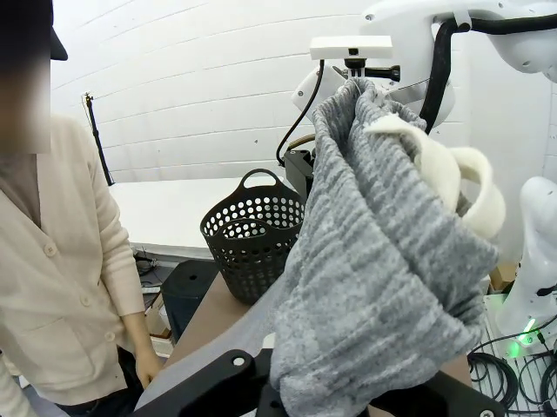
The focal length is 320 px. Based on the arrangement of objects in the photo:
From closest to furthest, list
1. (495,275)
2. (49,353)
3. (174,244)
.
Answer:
1. (49,353)
2. (174,244)
3. (495,275)

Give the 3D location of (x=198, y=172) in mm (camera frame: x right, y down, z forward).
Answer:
(-491, -250, 1939)

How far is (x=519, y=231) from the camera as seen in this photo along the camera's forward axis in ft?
5.201

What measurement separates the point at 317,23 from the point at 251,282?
1408 mm

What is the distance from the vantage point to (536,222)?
1.661ft

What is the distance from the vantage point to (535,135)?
1.325 m

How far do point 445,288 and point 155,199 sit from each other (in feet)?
4.618

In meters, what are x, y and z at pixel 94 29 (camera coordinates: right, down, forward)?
(-1.253, -1.259, 1.642)

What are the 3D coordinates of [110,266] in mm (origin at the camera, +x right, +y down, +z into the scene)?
(-341, 112, 579)

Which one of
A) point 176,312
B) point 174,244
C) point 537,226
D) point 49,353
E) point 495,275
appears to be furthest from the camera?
point 495,275

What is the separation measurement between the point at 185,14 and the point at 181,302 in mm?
1565

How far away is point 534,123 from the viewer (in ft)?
4.266

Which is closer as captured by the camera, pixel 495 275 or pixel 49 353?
pixel 49 353

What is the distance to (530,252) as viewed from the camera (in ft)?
1.747

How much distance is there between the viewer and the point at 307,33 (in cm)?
146.9

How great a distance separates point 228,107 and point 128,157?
2.806 ft

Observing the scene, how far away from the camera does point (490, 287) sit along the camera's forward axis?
1.403 m

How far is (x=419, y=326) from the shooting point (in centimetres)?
6.1

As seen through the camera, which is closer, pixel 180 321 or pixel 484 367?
pixel 484 367

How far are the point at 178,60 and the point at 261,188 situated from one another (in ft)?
4.322

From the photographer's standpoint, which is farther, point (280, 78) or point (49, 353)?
point (280, 78)

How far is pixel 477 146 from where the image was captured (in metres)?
1.464

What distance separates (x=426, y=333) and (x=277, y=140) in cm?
173.0
